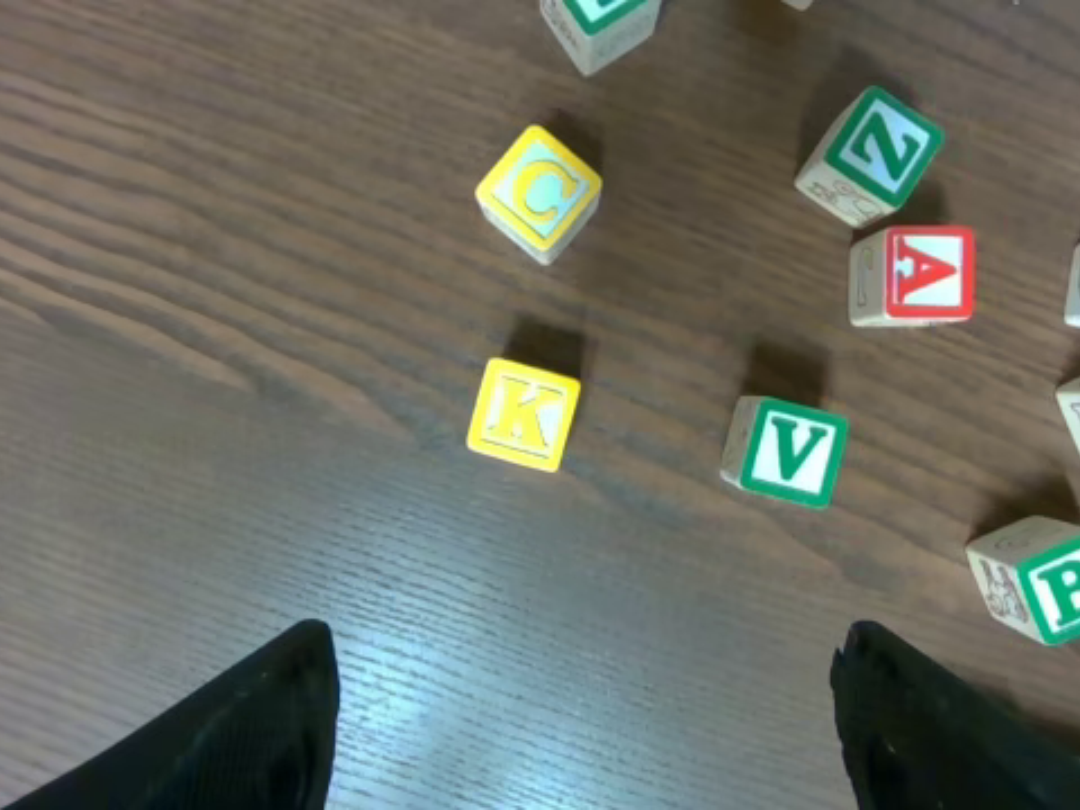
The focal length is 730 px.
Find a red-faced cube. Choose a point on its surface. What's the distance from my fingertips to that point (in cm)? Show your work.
Where the fingertips would meet: pixel (573, 664), depth ≈ 9.5 cm
Red-faced cube: pixel (914, 262), depth ≈ 23.1 cm
Forward = object depth - fingertip depth = 23.1 - 9.5 = 13.6 cm
Right of the fingertips ≈ 10.7 cm
Down from the fingertips ≈ -7.9 cm
Straight-line distance = √(forward² + right² + down²) = √(13.6² + 10.7² + (-7.9)²) = 19.0 cm
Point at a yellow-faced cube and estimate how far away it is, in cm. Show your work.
Pixel: (527, 397)
Edge pixels: (478, 403), (569, 428)
Apparent size = √((569 - 478)² + (428 - 403)²) = 94 px
Actual size ≈ 2.9 cm
Distance from the camera = focal length × actual size / apparent size = 730 × 2.9 / 94 = 22.5 cm
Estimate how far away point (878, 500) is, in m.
0.262
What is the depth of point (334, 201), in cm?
25.5
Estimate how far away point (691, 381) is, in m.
0.260
